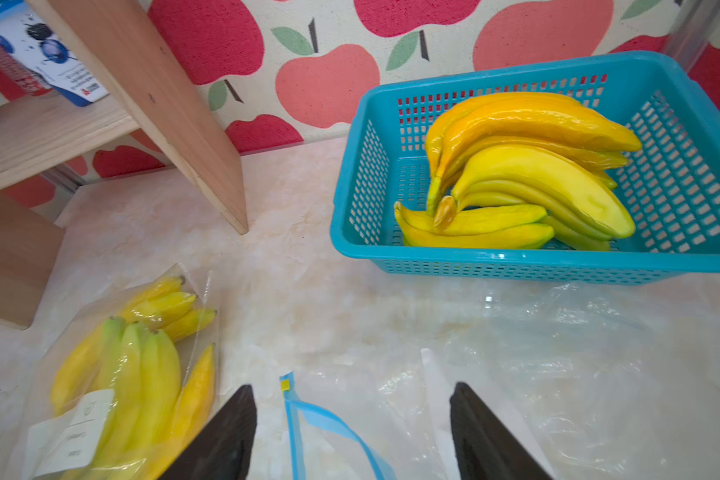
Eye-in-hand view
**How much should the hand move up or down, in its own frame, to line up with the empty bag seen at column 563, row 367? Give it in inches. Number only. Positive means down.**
5.8

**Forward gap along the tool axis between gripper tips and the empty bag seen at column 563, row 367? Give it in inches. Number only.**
5.5

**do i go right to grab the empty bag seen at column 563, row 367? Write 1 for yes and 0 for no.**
1

